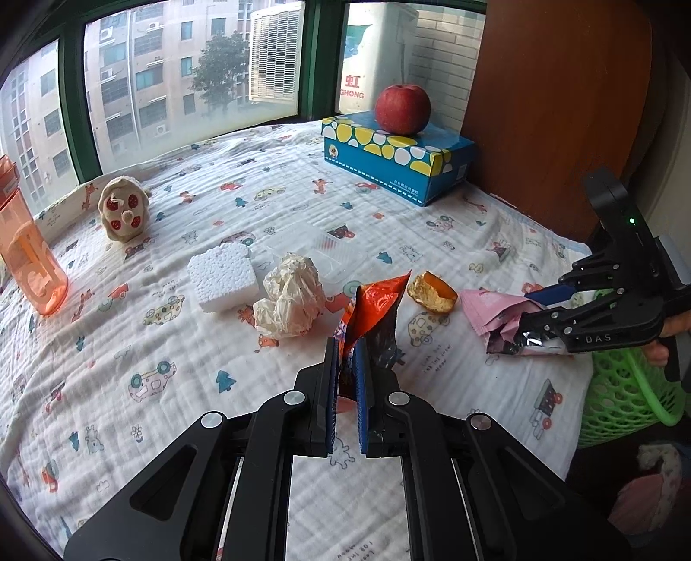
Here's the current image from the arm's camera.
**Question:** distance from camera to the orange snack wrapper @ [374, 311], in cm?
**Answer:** 14.4 centimeters

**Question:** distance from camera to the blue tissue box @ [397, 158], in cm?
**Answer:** 33.7 centimeters

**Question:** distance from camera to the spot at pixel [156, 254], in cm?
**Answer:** 26.0 centimeters

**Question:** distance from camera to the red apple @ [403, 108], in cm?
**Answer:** 30.9 centimeters

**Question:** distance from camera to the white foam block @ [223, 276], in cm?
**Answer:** 21.6 centimeters

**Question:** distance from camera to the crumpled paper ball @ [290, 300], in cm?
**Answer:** 17.5 centimeters

